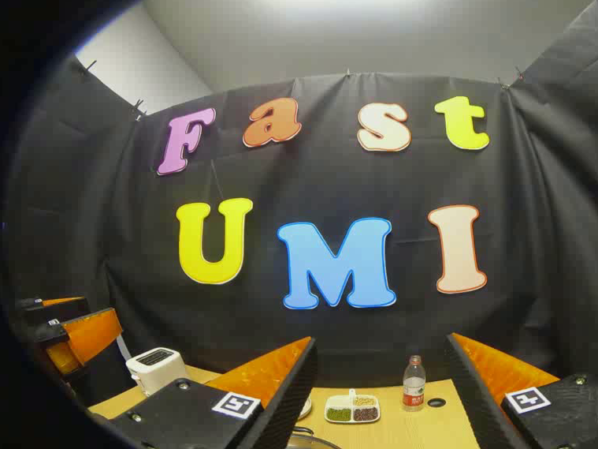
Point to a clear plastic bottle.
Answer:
[413,383]

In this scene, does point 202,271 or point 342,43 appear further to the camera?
point 342,43

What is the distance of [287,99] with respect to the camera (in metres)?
0.87

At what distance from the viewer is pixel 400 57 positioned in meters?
1.61

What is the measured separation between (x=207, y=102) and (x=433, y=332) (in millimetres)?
1352

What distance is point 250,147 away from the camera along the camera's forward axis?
863 mm

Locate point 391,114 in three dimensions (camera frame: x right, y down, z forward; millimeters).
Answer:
(294, -446, 768)

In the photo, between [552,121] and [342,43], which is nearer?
[552,121]

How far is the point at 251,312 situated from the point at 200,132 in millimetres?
797

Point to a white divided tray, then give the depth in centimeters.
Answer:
[352,409], 53.9 centimeters

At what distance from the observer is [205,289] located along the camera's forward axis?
827 mm

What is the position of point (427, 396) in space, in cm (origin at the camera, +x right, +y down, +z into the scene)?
(33.7, 59.7, 52.3)

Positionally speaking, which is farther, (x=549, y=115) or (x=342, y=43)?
(x=342, y=43)

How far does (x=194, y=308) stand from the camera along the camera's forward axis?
82.8 cm

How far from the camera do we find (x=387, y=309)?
678 mm

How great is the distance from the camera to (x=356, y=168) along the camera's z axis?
0.76m

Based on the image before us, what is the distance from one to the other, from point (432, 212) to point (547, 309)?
0.55 metres

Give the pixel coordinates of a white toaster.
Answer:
(156, 368)

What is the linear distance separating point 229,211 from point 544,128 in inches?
44.31

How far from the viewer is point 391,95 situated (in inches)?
30.86
